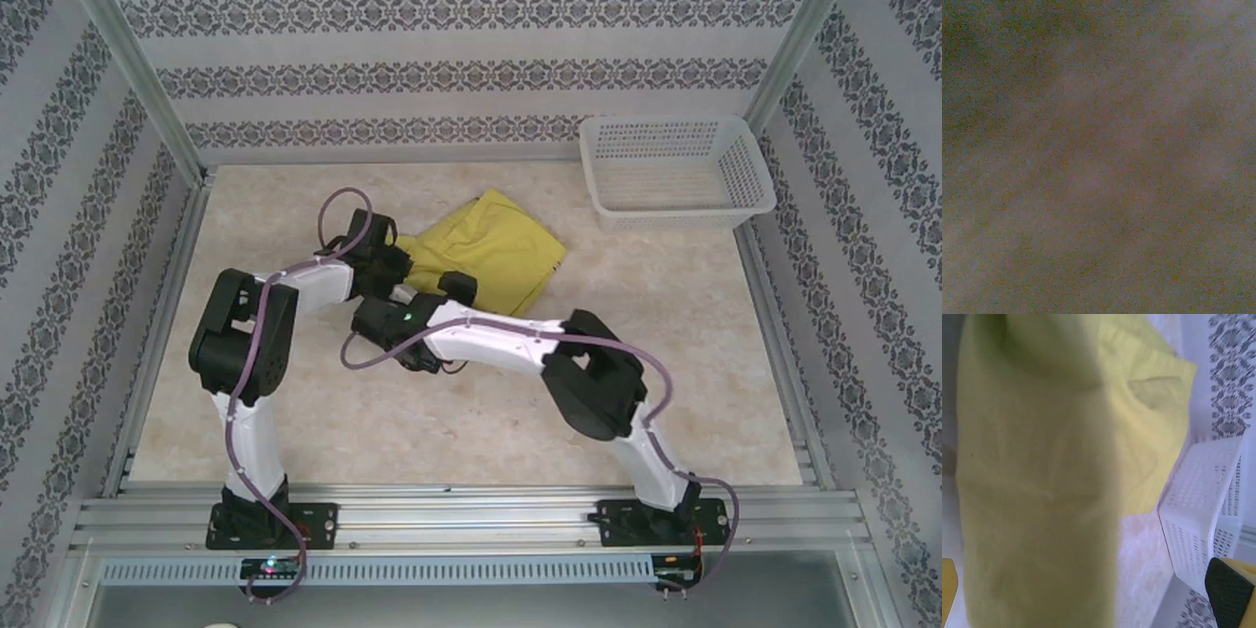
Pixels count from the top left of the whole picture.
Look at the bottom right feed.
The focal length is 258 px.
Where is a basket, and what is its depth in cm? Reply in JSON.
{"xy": [1199, 504], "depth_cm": 41.4}
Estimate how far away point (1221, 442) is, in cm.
50.2
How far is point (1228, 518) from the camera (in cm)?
68.7
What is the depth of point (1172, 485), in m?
0.494
